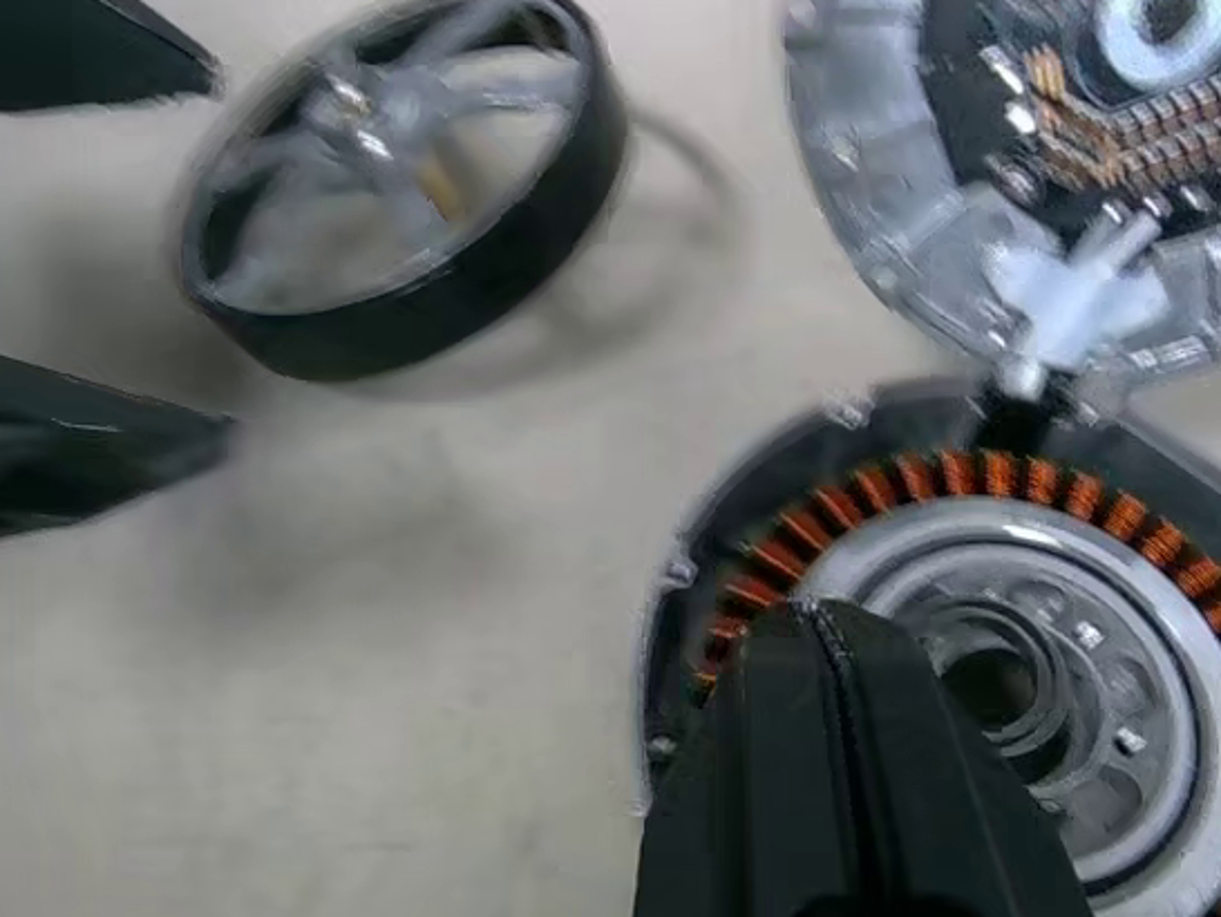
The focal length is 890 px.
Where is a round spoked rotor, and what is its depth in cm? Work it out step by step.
Pixel: (419, 171)
Edges: (187, 291), (611, 79)
Size in pixels = sqrt((611 - 187)**2 + (291 - 79)**2) = 474 px
Actual size ~ 7.7 cm
Distance = focal length * actual size / size in pixels = 890 * 7.7 / 474 = 14.5 cm
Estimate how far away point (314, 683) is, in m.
0.13
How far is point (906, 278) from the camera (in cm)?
11.7
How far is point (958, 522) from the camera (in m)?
0.12
